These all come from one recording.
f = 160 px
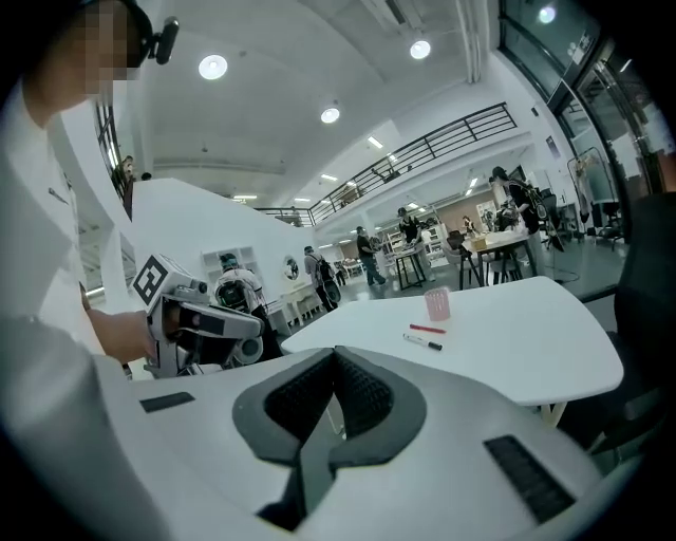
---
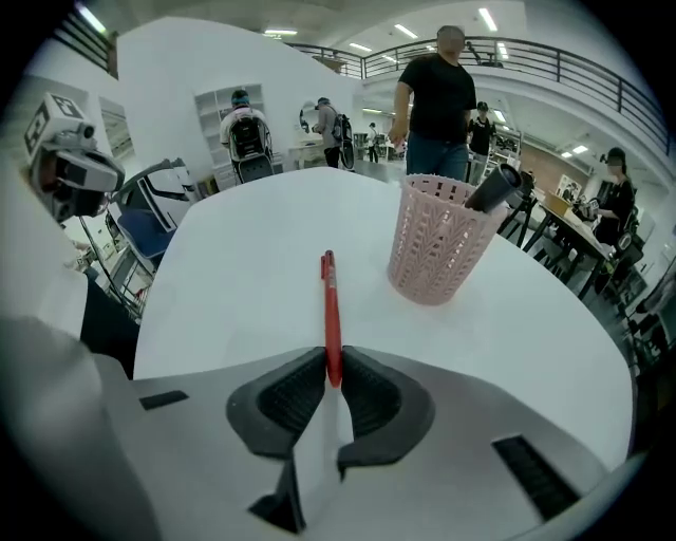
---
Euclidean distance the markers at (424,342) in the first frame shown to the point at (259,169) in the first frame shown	24 ft.
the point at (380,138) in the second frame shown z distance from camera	13 ft.
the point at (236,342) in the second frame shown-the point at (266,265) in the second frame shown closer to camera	The point at (236,342) in the second frame shown.
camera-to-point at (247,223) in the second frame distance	1 ft.
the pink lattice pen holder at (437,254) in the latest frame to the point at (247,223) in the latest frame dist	1 ft.
